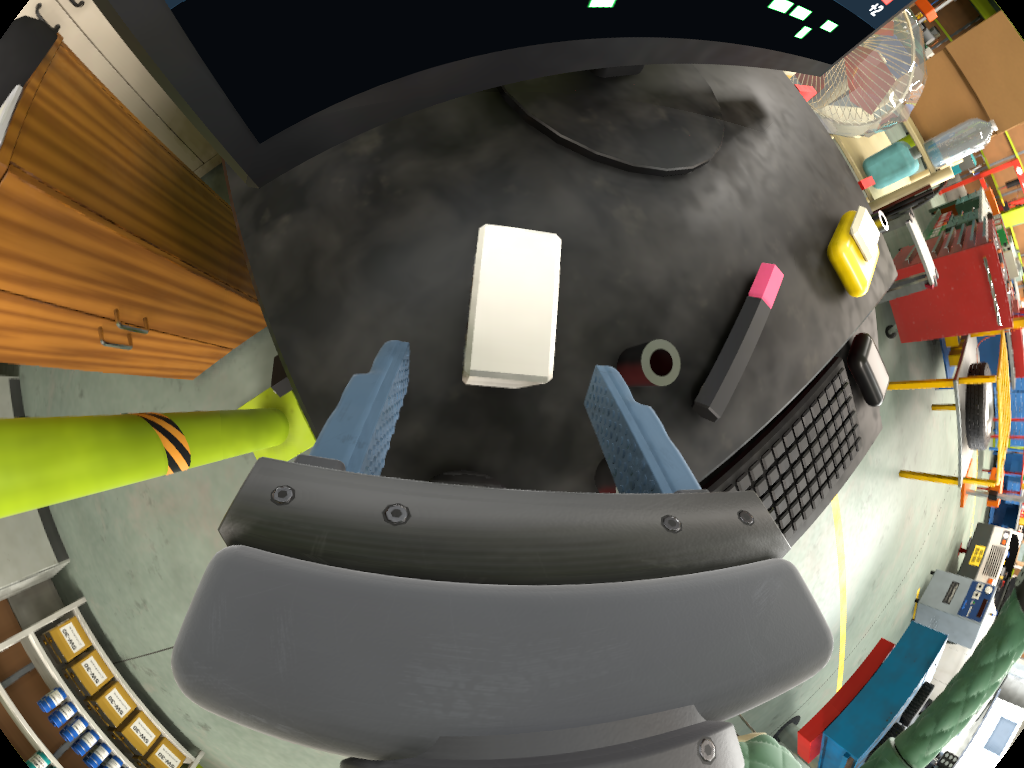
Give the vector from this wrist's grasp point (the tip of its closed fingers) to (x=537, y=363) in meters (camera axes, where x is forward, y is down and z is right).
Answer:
(-0.029, -0.003, 0.013)

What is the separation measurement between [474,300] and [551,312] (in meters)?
0.026

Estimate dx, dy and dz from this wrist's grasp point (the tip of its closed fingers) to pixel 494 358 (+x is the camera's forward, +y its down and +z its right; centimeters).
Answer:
(-3.1, -0.4, -0.1)

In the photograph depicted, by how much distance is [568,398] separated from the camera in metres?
0.202

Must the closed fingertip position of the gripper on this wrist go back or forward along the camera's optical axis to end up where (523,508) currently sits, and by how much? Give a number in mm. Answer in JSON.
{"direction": "back", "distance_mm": 90}

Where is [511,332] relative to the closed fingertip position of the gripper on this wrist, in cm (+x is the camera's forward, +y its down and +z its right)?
(-3.0, -1.3, 0.4)

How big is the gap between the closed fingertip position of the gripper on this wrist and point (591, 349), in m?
0.073

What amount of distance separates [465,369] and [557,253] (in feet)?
0.173

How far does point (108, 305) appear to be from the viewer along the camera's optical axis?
0.416 meters

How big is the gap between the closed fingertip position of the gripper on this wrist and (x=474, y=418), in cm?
5.0

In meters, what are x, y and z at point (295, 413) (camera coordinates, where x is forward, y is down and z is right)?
(1.049, 0.094, -0.692)

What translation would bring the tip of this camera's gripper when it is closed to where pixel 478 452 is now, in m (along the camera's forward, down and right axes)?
(0.041, 0.040, -0.013)

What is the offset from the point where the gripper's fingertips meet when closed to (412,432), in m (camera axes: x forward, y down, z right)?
(0.037, 0.029, -0.048)

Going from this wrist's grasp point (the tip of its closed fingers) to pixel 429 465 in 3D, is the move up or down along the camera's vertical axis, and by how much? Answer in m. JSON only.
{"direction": "down", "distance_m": 0.047}

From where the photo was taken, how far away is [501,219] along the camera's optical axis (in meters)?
0.201

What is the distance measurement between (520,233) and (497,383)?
63 millimetres

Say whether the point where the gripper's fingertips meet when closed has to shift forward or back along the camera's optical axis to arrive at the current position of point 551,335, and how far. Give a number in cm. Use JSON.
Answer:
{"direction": "back", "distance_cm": 2.8}

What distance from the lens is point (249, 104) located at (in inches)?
3.16

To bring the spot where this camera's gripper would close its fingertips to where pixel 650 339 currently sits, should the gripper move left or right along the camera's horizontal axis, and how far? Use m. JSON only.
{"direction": "right", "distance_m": 0.087}

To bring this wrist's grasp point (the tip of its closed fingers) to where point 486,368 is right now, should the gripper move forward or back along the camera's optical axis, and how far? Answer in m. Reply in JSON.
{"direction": "back", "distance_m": 0.032}
